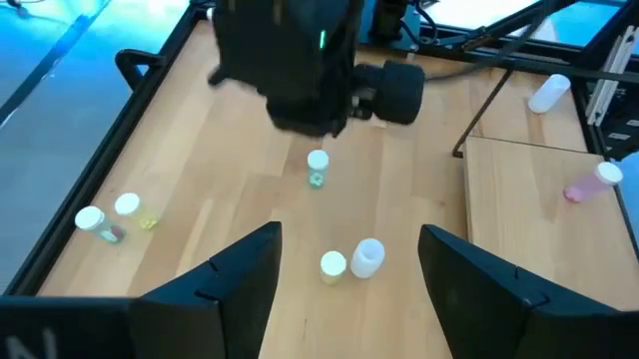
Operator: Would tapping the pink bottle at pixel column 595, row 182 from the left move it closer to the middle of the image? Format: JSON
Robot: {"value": "no"}
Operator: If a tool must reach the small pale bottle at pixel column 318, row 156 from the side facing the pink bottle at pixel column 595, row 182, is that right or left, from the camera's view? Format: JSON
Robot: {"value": "right"}
